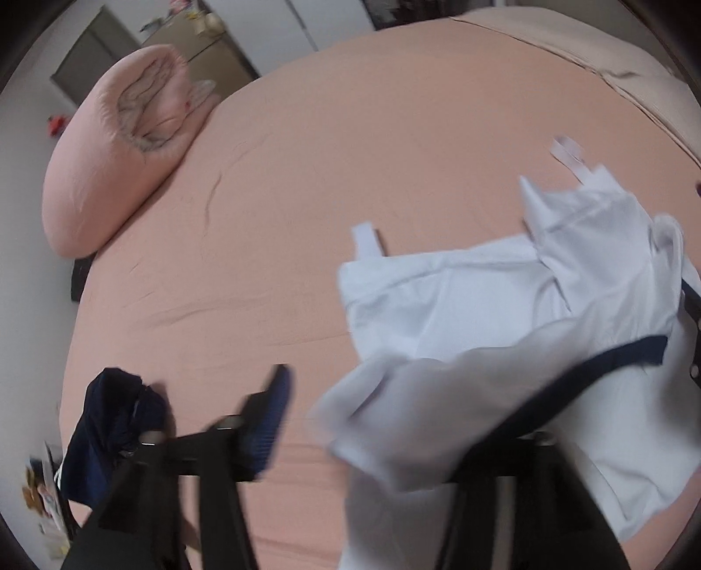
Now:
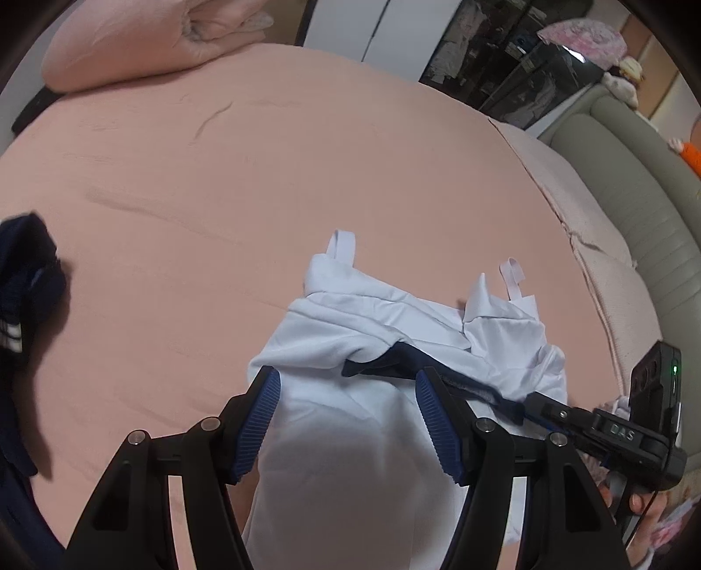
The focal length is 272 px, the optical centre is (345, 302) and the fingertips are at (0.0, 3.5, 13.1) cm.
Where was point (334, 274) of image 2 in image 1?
[363, 276]
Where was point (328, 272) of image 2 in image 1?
[356, 278]
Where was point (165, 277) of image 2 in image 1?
[230, 359]
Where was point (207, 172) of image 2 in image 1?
[227, 247]
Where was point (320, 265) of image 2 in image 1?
[346, 276]
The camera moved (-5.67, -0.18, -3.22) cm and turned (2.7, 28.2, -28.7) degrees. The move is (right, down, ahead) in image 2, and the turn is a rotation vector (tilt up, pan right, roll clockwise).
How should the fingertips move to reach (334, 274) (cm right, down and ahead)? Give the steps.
In image 1: (363, 276)
Lens distortion: small
Corrected for the turn = (363, 276) rotated by (-2.7, -28.2, 28.7) degrees = (236, 265)
Shift in x = 236 - 334 = -98 px
Pixels from centre = 236 - 345 = -109 px
Depth = (focal length * move right - pixels from centre * move ahead) / shift = (272 * (-5.67) - (-109) * (-3.22)) / (-98) = (-1542.24 - 350.98) / (-98) = -1893.22 / (-98) = 19.3 cm
Right of the camera = (x - centre x) * depth / focal length = (334 - 345) * 19.3 / 272 = -0.8 cm
Down from the camera = (y - centre y) * depth / focal length = (274 - 302) * 19.3 / 272 = -2.0 cm
From the fingertips = (right, down, depth) - fingertips = (-0.8, -2.0, 19.3) - (0.0, 3.5, 13.1) = (-0.8, -5.5, 6.2) cm
Would the fingertips close on that exact spot? no
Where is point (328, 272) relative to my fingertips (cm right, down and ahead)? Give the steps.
In image 1: (356, 278)
Lens distortion: small
Corrected for the turn = (356, 278) rotated by (-2.7, -28.2, 28.7) degrees = (228, 262)
Shift in x = 228 - 328 = -100 px
Pixels from centre = 228 - 345 = -117 px
Depth = (focal length * move right - pixels from centre * move ahead) / shift = (272 * (-5.67) - (-117) * (-3.22)) / (-100) = (-1542.24 - 376.74) / (-100) = -1918.98 / (-100) = 19.2 cm
Right of the camera = (x - centre x) * depth / focal length = (328 - 345) * 19.2 / 272 = -1.2 cm
Down from the camera = (y - centre y) * depth / focal length = (272 - 302) * 19.2 / 272 = -2.1 cm
From the fingertips = (right, down, depth) - fingertips = (-1.2, -2.1, 19.2) - (0.0, 3.5, 13.1) = (-1.2, -5.6, 6.1) cm
Would the fingertips close on that exact spot? no
